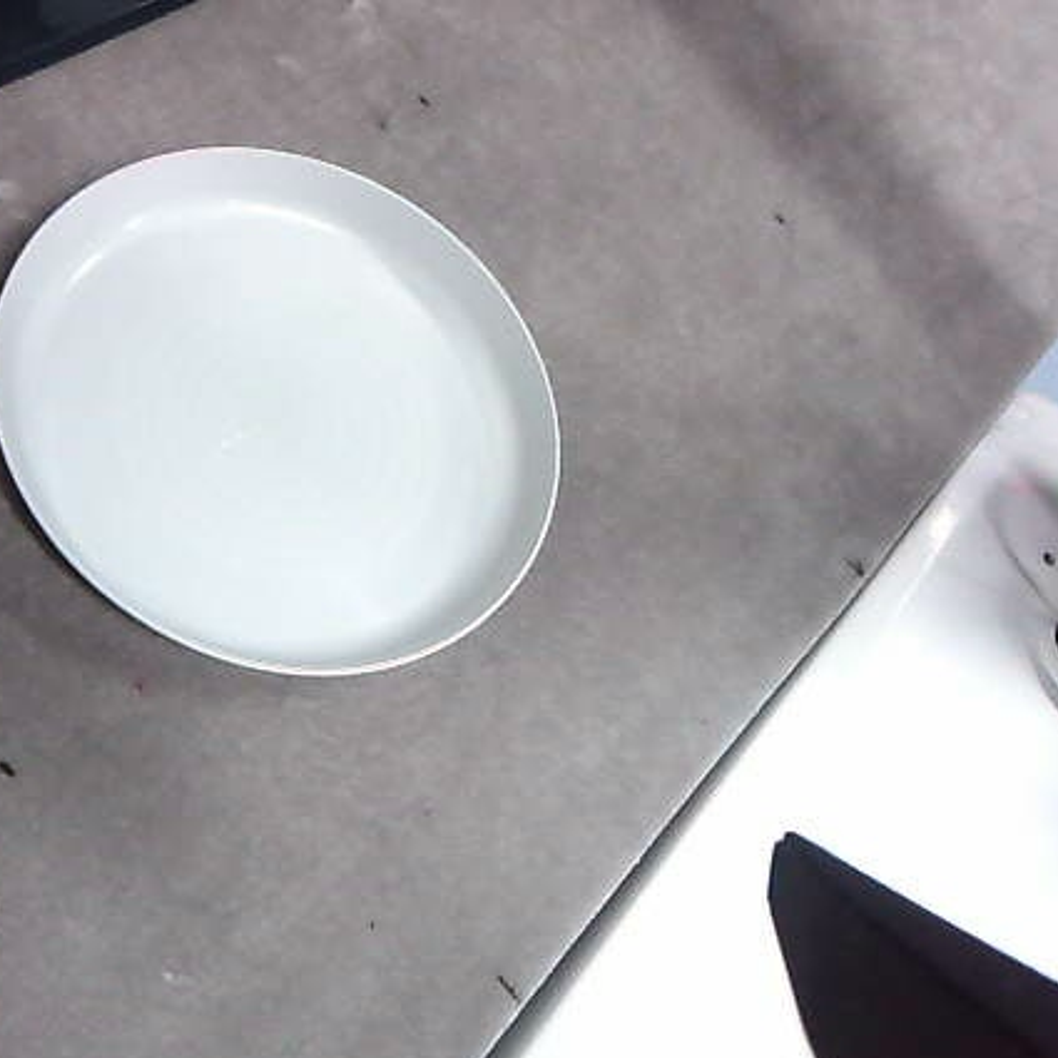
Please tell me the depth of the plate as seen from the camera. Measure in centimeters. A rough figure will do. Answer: 37 cm
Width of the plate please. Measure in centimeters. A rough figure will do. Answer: 19 cm
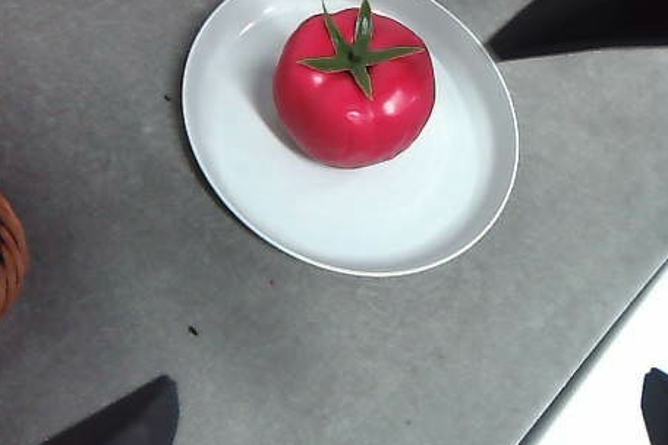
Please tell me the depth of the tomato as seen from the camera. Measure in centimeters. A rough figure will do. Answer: 31 cm
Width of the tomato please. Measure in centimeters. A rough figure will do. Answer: 8 cm
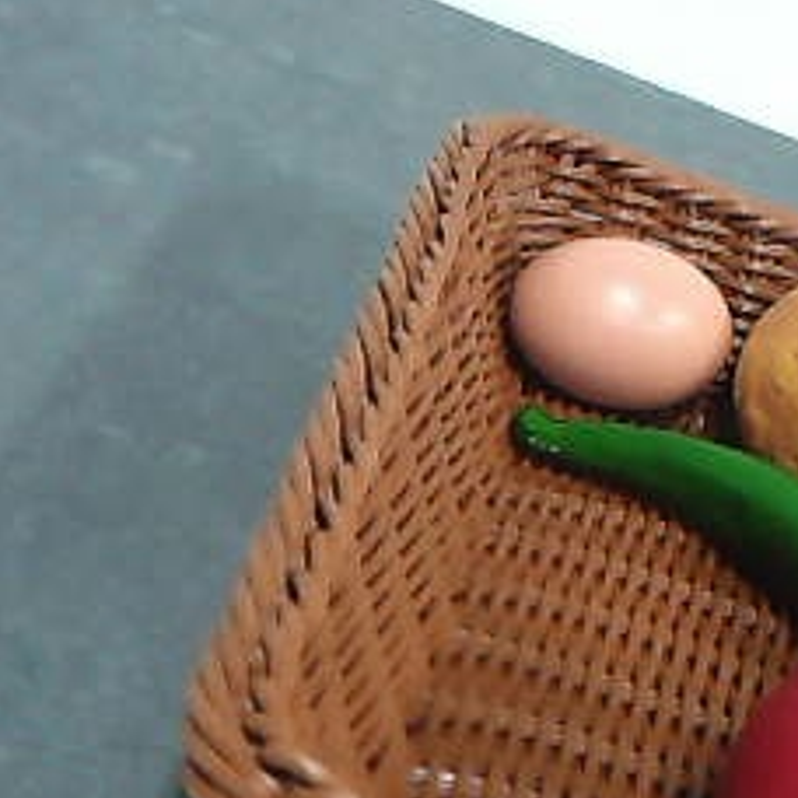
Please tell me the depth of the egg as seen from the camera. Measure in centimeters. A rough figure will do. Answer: 39 cm
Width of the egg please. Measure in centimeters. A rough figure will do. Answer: 6 cm
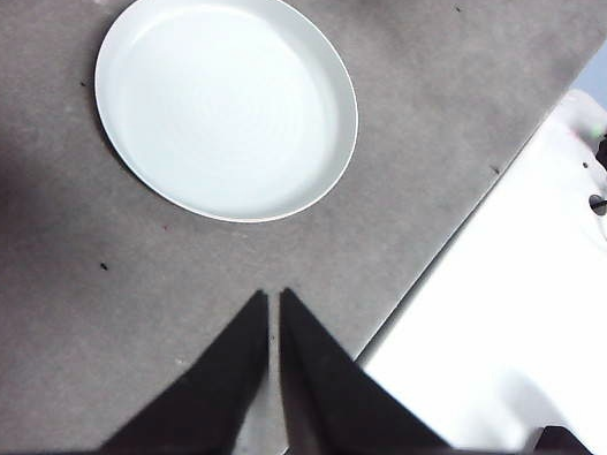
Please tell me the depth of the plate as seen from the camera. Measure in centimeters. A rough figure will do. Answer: 37 cm
